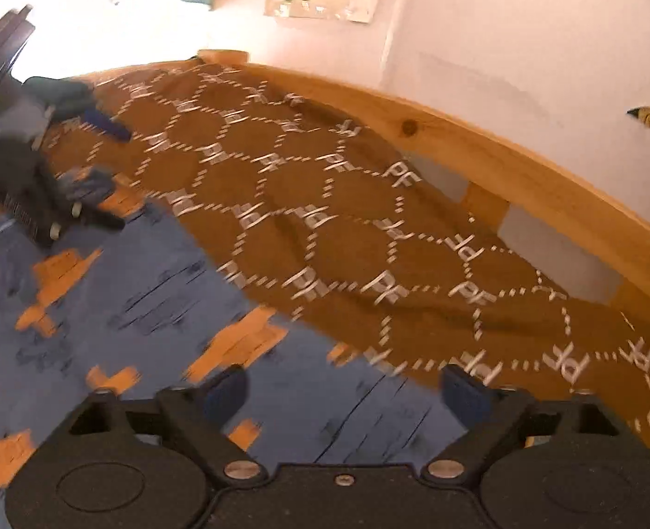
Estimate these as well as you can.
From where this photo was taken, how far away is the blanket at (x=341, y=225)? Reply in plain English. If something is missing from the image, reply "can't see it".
325 mm.

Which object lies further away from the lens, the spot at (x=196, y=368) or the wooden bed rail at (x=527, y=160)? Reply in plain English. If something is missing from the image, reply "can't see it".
Farther: the wooden bed rail at (x=527, y=160)

